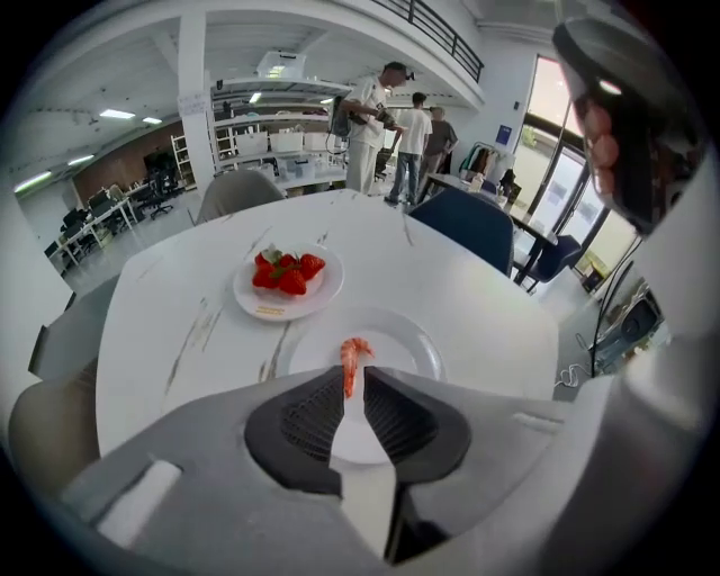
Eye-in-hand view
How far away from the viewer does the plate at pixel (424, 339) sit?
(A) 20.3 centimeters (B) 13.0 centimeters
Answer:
A
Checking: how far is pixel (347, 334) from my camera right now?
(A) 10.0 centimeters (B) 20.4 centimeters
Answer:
B
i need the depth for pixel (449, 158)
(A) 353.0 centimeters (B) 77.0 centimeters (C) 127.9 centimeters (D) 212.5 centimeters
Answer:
A
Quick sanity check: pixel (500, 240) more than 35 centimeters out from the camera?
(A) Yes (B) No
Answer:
A
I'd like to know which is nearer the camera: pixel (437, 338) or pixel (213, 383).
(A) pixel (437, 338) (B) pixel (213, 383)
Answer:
B
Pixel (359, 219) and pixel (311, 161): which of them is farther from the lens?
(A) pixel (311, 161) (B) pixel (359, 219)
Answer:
A
